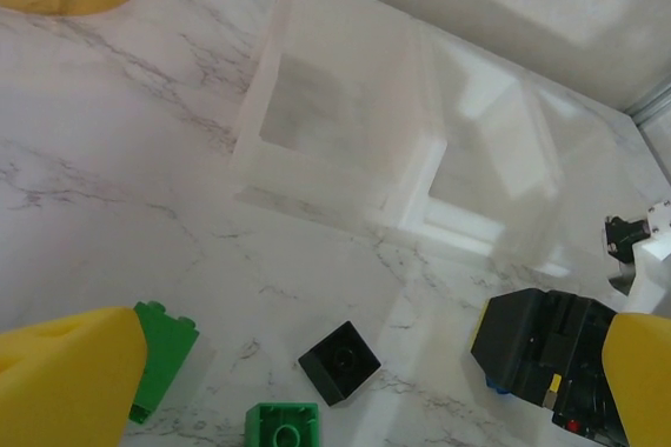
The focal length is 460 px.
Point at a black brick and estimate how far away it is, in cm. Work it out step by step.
Location: (339, 361)
Edge pixels: (313, 385), (365, 345)
Span in the image = √((365 − 313)² + (385 − 345)²) = 66 px
Physical span ≈ 3.6 cm
Depth = focal length × physical span ÷ span in the image = 460 × 3.6 ÷ 66 = 25.1 cm
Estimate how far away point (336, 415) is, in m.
0.258
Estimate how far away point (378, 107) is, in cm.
39.2
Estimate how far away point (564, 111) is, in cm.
45.3
